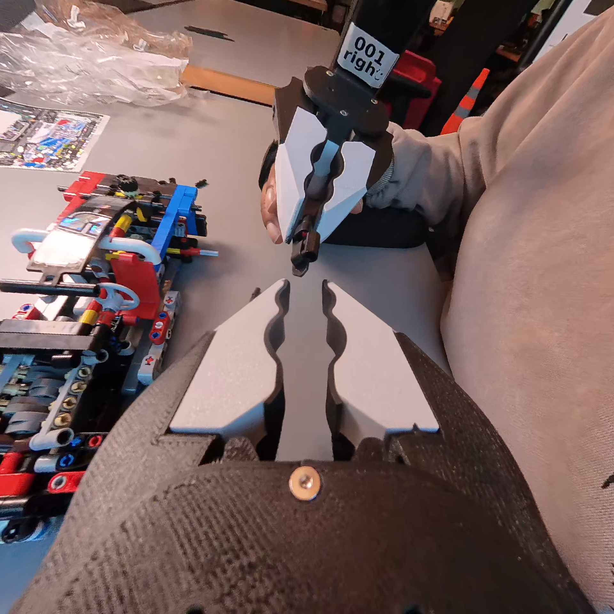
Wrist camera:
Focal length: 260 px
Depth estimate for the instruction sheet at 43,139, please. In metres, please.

0.310 m.

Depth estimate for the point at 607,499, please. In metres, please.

0.125 m.

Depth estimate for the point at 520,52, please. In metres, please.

2.679 m.

